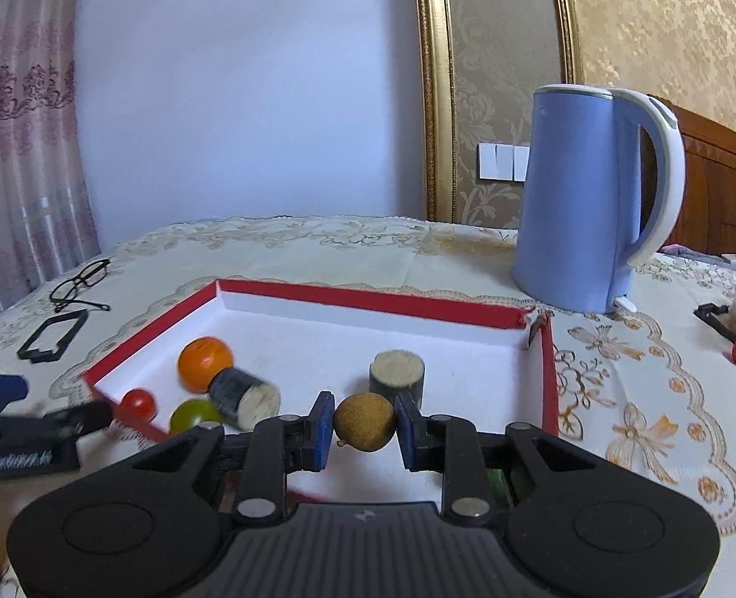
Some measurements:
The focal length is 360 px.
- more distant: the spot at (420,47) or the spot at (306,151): The spot at (306,151)
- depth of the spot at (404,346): 29.5 cm
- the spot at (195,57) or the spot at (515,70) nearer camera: The spot at (515,70)
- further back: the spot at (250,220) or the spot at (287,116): The spot at (287,116)
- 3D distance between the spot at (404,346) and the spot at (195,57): 108.7 cm
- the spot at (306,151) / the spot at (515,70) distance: 59.3 cm
